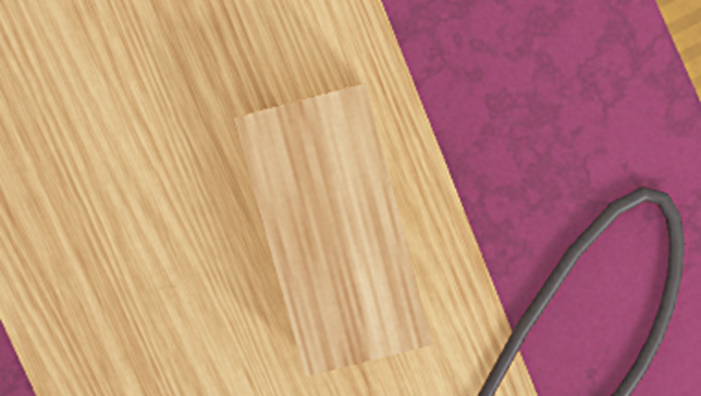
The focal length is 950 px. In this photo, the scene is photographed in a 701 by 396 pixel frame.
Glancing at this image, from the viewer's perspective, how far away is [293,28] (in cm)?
39.7

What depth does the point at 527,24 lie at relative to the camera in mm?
399

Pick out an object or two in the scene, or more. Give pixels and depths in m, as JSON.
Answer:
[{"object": "block", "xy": [333, 229], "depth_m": 0.374}]

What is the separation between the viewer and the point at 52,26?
0.395m

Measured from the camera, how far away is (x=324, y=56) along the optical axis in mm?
398
